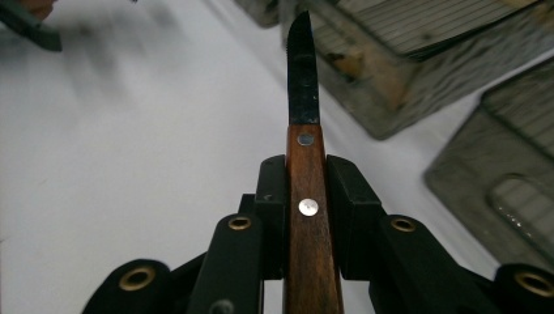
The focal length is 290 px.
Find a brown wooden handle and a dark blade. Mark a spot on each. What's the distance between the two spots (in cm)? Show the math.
Brown wooden handle: pixel (312, 281), depth ~ 6.7 cm
Dark blade: pixel (302, 96), depth ~ 12.0 cm
Difference in the image plane ~ 5.5 cm
Depth difference = 12.0 - 6.7 = 5.3 cm
Total distance = sqrt(difference in the image plane**2 + depth difference**2) = sqrt(5.5**2 + 5.3**2) = 7.6 cm
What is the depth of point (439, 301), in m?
0.046
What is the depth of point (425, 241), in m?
0.061
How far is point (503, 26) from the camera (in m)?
0.176
